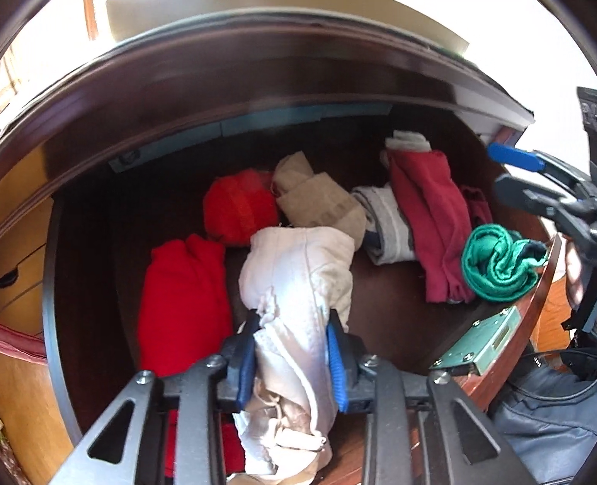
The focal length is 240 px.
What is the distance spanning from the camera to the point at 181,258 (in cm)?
13.8

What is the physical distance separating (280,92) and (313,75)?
0.02 meters

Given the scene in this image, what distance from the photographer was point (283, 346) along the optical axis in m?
0.09

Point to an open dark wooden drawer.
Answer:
(49, 263)

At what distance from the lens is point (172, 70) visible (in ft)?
0.27

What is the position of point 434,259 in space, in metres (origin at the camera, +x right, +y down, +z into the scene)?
(0.106, 0.012, 0.163)

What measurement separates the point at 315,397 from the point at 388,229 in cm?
12.8

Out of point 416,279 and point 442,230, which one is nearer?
point 442,230

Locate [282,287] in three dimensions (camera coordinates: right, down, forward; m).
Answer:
(-0.008, 0.021, 0.111)

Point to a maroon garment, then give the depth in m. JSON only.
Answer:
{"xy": [427, 209], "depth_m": 0.164}

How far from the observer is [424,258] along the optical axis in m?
0.17

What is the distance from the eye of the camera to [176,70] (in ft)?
0.28

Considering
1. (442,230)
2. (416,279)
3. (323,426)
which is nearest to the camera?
(323,426)

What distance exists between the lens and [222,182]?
16.2cm

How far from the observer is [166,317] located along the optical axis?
11.5 cm

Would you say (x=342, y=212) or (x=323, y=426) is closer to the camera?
(x=323, y=426)

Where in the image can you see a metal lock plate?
[482,340]

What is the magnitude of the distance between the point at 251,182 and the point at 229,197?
20mm

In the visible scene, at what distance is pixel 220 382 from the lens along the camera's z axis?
0.217 ft
